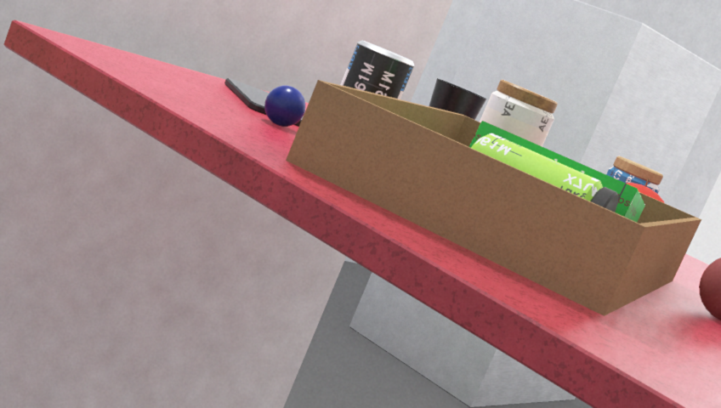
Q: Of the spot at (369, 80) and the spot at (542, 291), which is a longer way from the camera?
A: spot at (369, 80)
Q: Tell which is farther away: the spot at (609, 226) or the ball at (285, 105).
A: ball at (285, 105)
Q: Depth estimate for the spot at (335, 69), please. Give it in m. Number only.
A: 1.72
